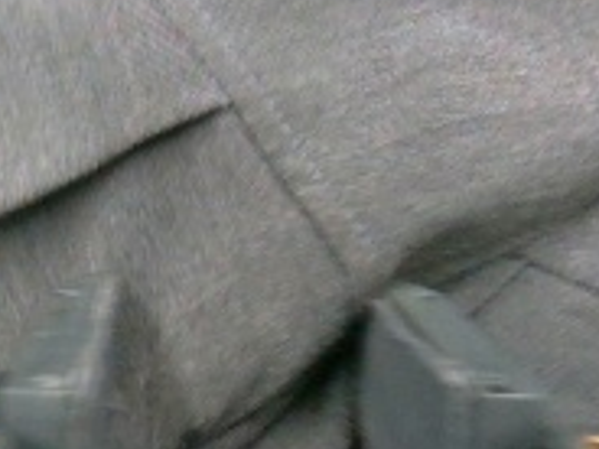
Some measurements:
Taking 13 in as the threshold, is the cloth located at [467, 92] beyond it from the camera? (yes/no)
no
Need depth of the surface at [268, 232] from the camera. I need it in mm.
133 mm
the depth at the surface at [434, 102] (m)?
0.149 m
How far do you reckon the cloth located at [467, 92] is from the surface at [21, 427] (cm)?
11.1 cm
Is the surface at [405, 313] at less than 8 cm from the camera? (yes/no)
no
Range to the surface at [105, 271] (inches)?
5.3 in
